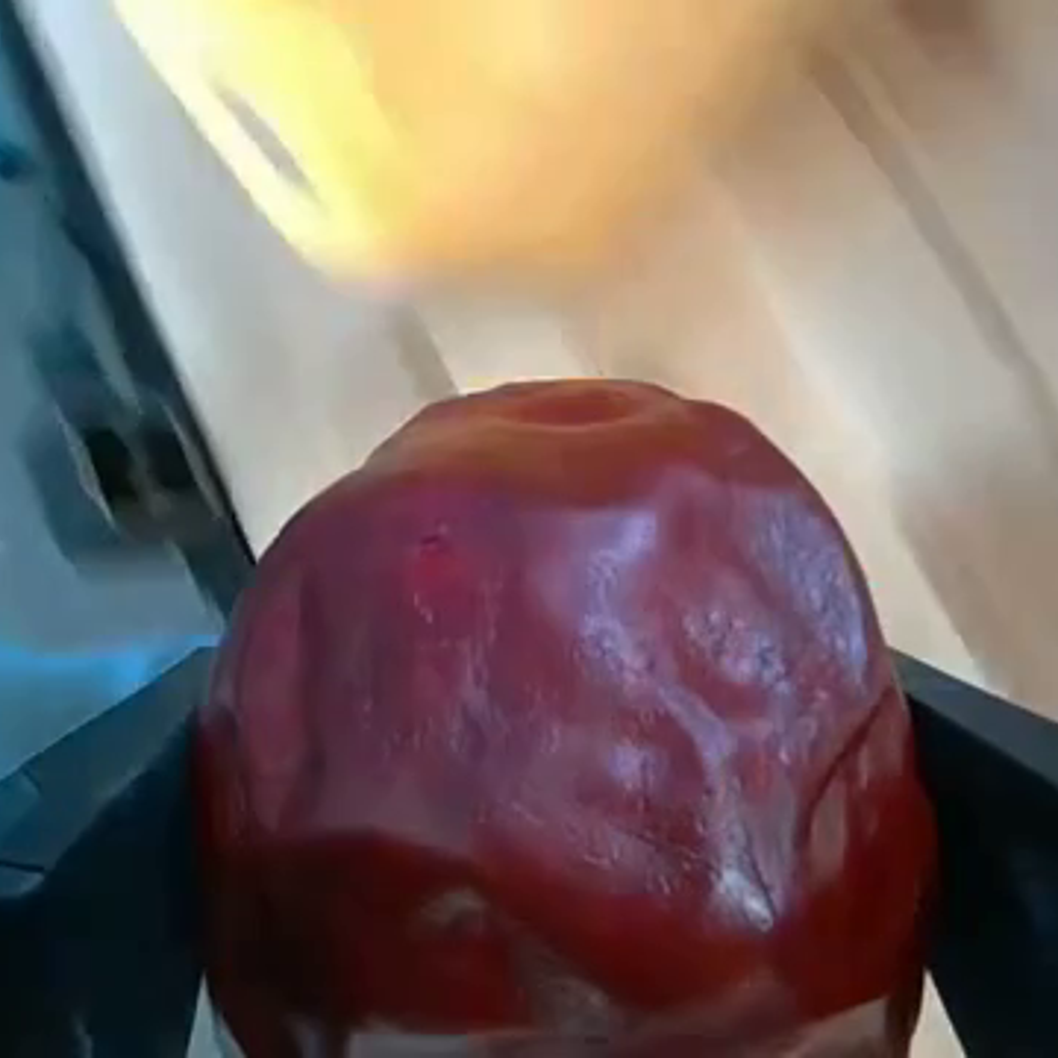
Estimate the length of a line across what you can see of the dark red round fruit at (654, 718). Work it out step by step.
True size: about 6.0 cm
Opposite edges: (201, 718), (909, 718)
Size in the image = 909 - 201 = 708 px
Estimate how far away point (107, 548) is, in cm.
29.5
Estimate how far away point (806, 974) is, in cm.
6.9
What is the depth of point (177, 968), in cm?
7.9
